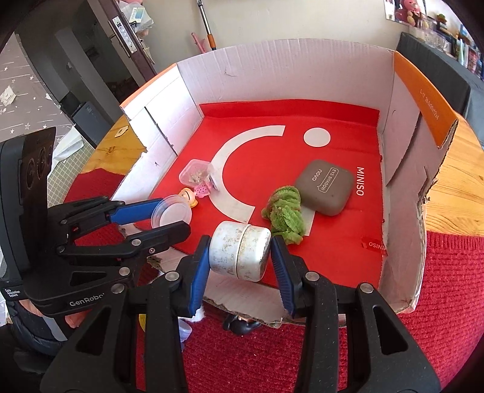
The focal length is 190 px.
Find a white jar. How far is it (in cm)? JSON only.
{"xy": [239, 247], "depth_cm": 9.9}
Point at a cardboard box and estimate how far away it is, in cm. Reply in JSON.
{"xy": [368, 81], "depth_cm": 13.7}
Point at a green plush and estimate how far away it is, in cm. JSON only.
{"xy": [283, 209], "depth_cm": 12.9}
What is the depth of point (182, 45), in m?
0.99
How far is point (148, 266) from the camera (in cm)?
17.5
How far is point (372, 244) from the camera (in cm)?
11.6
